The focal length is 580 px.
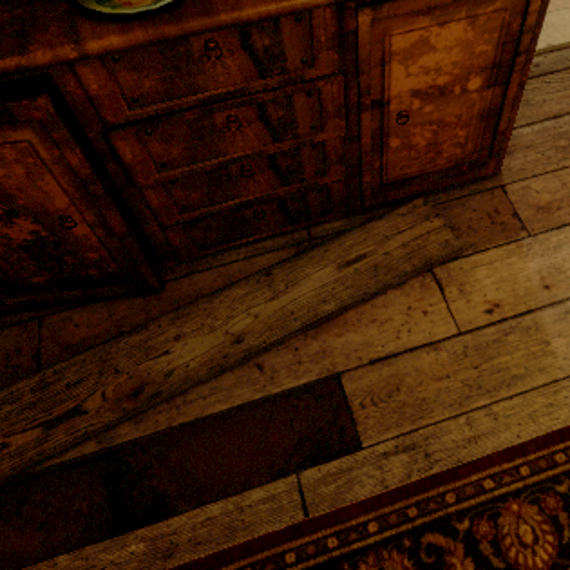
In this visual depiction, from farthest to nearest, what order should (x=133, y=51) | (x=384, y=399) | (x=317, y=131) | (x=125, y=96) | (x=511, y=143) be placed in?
1. (x=511, y=143)
2. (x=384, y=399)
3. (x=317, y=131)
4. (x=125, y=96)
5. (x=133, y=51)

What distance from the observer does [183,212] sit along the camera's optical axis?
1873 millimetres

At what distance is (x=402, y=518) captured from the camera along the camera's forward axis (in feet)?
5.31

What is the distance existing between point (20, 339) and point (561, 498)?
1709 millimetres

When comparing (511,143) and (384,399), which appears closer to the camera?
(384,399)

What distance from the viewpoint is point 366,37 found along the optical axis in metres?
1.38

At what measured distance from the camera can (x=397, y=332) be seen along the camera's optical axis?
6.12ft

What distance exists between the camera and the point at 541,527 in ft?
5.10

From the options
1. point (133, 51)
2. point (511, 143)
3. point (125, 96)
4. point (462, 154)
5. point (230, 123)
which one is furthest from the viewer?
point (511, 143)

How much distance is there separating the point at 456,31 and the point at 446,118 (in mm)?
340

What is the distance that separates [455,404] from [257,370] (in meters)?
0.61

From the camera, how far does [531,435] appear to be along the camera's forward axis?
167 centimetres

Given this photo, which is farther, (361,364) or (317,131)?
(361,364)

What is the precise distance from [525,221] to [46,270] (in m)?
1.60

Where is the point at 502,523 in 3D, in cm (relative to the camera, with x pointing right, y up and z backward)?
(58, -62, -157)

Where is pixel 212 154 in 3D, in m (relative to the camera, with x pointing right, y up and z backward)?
(-0.20, 0.38, -1.65)

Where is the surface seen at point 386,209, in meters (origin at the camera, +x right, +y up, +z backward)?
(0.38, 0.29, -2.09)

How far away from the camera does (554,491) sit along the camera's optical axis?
5.20 feet

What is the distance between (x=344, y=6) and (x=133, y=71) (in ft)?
1.73

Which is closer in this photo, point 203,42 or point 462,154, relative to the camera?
point 203,42

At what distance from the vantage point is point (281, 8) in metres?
1.25

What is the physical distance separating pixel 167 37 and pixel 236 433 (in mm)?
1133
